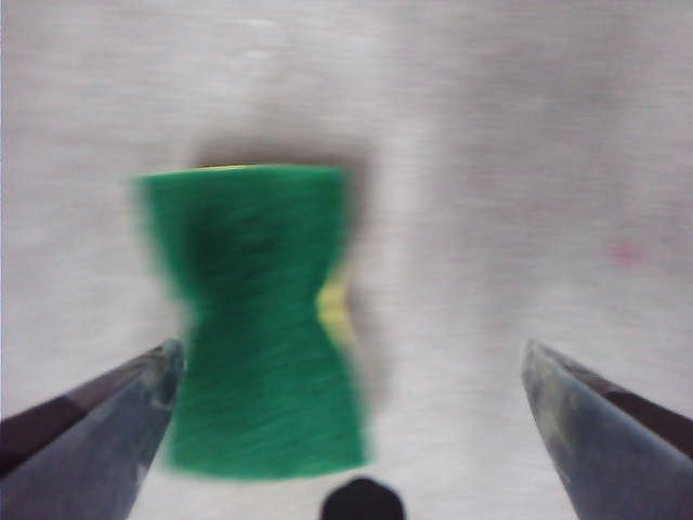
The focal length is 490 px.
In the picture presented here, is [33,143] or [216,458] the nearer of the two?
[216,458]

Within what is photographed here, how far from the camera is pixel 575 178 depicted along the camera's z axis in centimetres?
19.3

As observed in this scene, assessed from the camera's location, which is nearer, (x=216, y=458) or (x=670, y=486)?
(x=670, y=486)

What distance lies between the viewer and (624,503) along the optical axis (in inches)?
3.67

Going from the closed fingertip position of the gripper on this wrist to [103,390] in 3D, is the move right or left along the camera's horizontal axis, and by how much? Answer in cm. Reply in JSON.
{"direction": "left", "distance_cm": 5.0}

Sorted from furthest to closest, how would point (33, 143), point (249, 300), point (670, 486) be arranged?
point (33, 143)
point (249, 300)
point (670, 486)

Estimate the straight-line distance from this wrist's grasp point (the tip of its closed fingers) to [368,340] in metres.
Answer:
0.056

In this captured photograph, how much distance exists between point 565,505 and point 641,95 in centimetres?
16.4

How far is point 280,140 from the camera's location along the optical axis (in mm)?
188

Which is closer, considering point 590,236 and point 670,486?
point 670,486

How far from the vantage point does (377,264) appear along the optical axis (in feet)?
0.621

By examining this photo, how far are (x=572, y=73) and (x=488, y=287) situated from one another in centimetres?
9.1

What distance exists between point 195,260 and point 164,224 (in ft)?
0.049

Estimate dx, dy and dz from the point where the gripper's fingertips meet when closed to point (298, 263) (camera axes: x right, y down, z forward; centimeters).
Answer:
(-1.8, -2.4, 2.3)

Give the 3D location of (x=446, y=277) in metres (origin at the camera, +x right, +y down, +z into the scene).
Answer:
(0.036, 0.008, 0.190)

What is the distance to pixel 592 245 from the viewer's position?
0.633ft

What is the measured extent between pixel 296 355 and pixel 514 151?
0.115m

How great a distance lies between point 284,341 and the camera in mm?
157

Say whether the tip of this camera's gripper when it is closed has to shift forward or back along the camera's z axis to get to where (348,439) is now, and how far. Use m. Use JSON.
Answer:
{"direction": "forward", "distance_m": 0.027}

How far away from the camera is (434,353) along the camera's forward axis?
7.47 inches

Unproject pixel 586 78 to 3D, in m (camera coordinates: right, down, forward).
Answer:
(0.091, -0.071, 0.194)

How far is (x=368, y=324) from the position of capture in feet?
0.619

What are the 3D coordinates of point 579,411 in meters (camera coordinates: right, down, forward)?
(0.049, 0.033, 0.106)

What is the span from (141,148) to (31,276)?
0.063 metres

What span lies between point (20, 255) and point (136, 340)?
0.054 m

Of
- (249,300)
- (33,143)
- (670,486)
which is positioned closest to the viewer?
(670,486)

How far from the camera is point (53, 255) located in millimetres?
184
